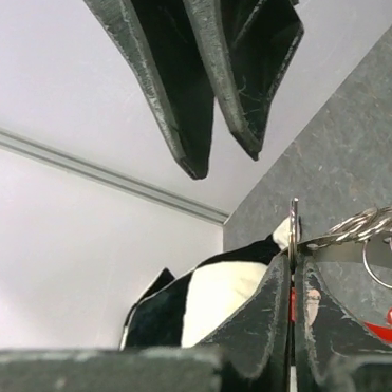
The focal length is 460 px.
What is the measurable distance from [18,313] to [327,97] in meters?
0.700

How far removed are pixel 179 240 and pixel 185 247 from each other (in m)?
0.021

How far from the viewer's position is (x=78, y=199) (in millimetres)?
1061

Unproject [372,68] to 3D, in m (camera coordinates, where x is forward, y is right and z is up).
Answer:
(0.765, 0.309, 0.227)

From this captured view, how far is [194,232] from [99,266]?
25.1 cm

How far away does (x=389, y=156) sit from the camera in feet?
2.088

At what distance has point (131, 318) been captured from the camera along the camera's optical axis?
2.757ft

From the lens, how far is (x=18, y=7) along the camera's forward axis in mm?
869

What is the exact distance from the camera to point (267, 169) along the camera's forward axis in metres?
1.072

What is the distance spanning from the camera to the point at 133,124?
1.023m

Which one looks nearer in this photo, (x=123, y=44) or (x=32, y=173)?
(x=123, y=44)

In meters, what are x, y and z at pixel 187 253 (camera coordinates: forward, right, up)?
(1.098, -0.015, -0.134)

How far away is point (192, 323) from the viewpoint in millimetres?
688

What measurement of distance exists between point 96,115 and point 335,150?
19.96 inches

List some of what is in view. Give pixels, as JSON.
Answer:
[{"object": "thin metal band", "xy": [295, 238]}]

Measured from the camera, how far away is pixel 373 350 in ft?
0.235

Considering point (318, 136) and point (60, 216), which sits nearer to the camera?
point (318, 136)

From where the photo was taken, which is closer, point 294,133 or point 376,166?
point 376,166
